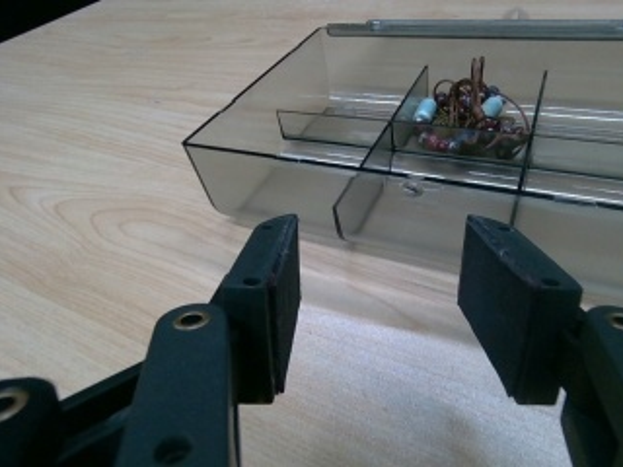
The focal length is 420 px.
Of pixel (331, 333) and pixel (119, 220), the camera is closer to pixel (331, 333).
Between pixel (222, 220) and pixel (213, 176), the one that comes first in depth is pixel (213, 176).
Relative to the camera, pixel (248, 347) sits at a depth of 2.9 inches.
